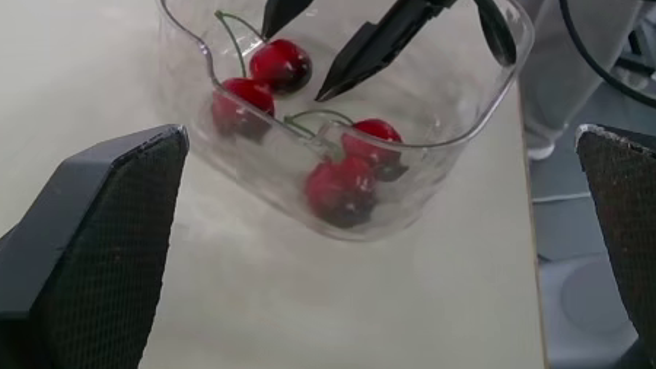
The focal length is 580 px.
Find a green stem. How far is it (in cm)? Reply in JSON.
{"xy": [220, 16], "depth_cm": 33.3}
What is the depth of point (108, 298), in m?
0.069
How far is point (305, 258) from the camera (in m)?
0.247
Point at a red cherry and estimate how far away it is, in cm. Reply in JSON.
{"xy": [282, 64], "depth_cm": 30.4}
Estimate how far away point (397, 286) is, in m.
0.248
